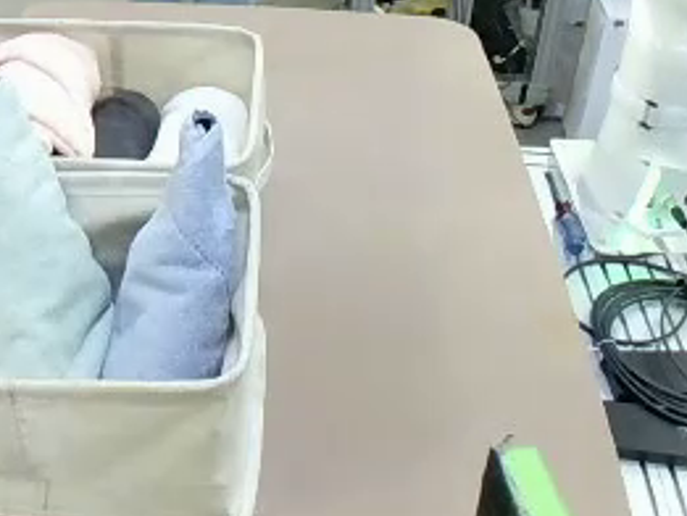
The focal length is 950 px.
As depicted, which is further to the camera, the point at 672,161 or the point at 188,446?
the point at 672,161

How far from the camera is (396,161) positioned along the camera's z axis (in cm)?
96.0

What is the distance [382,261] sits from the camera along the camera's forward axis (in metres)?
0.834

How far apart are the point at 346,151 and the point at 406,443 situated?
0.375 metres

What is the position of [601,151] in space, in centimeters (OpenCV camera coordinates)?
(32.0, -12.8, 114.4)

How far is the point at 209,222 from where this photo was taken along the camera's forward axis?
2.026ft

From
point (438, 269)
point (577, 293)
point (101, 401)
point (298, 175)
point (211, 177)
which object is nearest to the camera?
point (101, 401)

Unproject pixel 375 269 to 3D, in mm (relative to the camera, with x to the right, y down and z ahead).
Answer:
(28, 10, 824)

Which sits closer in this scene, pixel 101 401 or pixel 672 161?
pixel 101 401

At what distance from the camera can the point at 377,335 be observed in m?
0.760

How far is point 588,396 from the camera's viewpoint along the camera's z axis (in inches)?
28.86

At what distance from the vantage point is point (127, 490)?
56.3 centimetres

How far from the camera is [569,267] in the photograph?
42.97 inches

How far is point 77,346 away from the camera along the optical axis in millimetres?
628

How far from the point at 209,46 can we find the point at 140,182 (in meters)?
0.230

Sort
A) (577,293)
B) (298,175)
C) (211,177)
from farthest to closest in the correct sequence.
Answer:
1. (577,293)
2. (298,175)
3. (211,177)

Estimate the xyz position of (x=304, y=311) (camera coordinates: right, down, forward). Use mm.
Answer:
(-31, 44, 775)

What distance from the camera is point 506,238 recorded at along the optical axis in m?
0.881

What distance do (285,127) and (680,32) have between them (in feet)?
1.487

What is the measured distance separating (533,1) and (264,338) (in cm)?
255.3

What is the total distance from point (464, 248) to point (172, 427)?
40.4cm

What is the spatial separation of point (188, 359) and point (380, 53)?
637mm

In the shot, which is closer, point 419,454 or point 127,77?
point 419,454
